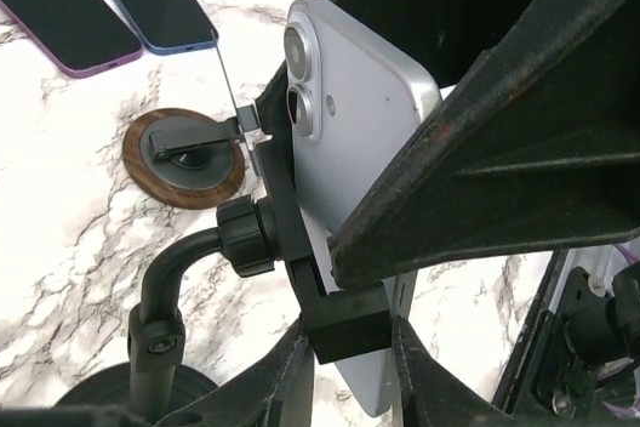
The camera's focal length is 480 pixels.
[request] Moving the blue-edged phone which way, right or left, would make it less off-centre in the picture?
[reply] right
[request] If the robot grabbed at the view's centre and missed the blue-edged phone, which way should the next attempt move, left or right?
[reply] left
